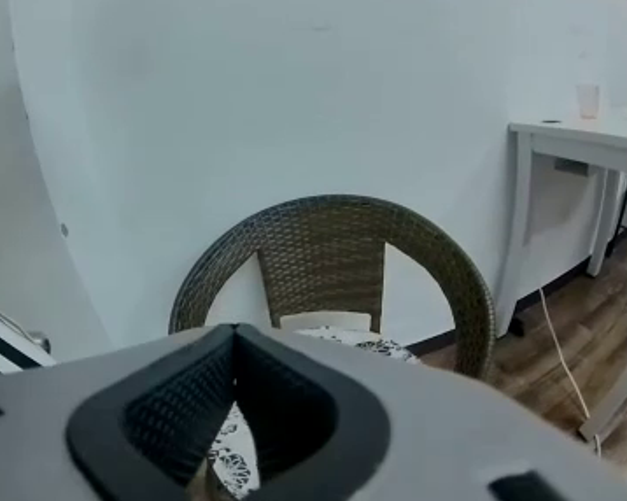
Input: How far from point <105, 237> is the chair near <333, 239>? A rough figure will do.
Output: 538 mm
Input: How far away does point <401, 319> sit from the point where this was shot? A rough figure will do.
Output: 886 mm
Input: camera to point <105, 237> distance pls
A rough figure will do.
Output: 501 mm
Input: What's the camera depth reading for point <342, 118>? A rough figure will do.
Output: 575 mm
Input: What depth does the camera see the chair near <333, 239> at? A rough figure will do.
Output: 606 mm
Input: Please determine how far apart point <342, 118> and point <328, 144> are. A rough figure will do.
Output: 69 mm
